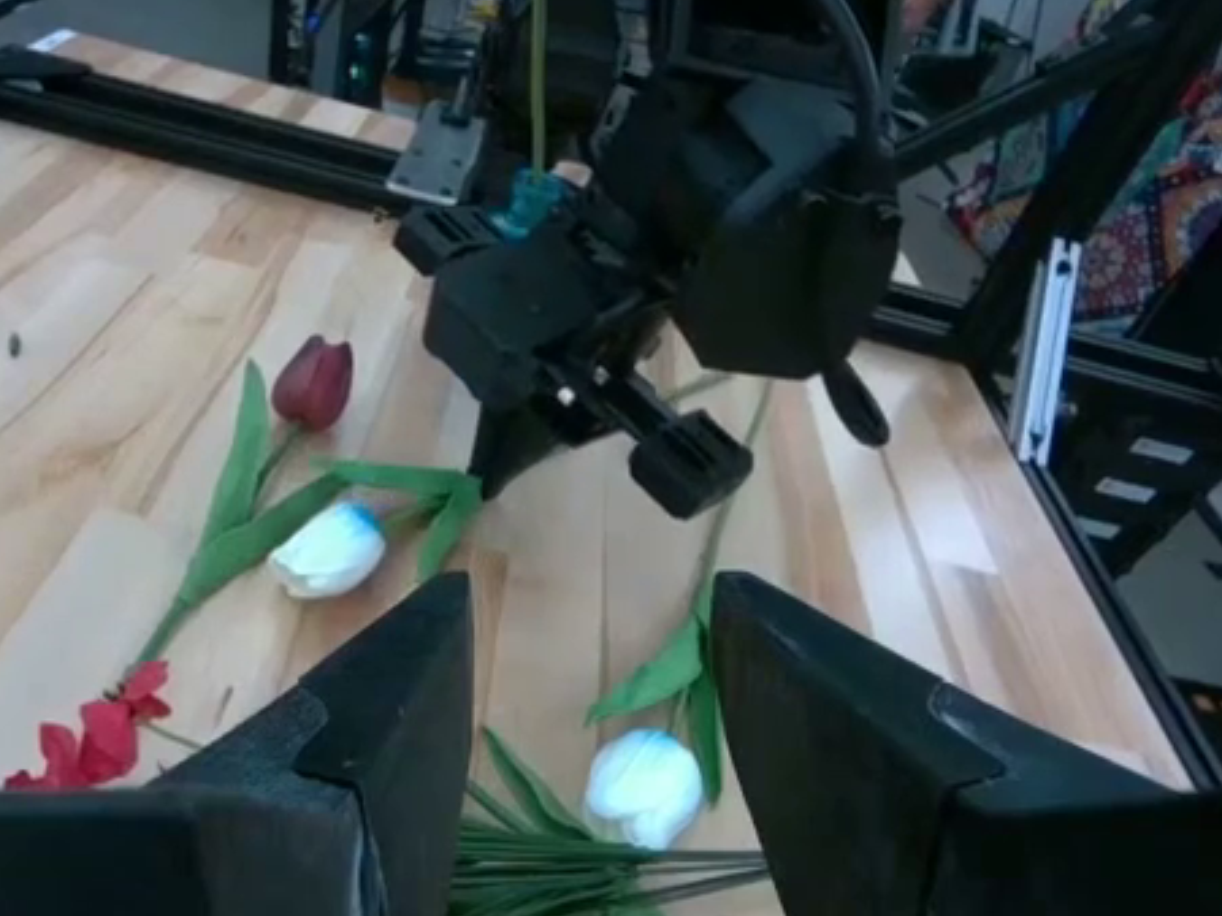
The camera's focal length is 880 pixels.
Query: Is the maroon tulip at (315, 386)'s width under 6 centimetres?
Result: yes
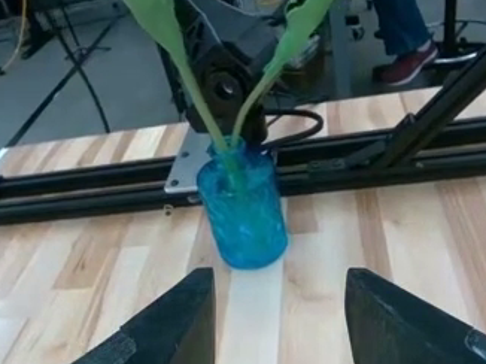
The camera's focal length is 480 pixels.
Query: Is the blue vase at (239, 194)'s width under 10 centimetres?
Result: yes
